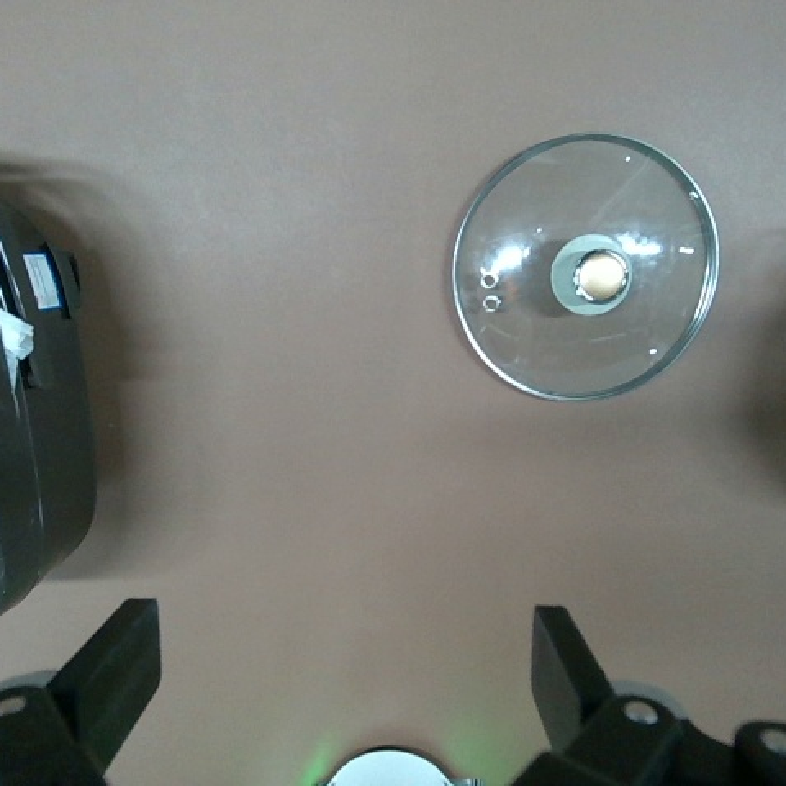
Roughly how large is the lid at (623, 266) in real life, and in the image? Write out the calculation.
Physical size ≈ 24.2 cm
Edge pixels: (454, 266), (718, 266)
Apparent size = 718 − 454 = 264 px
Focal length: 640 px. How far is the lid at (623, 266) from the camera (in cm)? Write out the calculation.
Depth = focal length × physical size ÷ apparent size = 640 × 24.2 ÷ 264 = 58.7 cm
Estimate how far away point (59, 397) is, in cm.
52.2
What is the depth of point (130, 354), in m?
0.610
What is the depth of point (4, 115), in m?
0.563
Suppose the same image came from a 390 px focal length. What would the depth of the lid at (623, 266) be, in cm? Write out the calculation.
Depth = focal length × physical size ÷ apparent size = 390 × 24.2 ÷ 264 = 35.8 cm
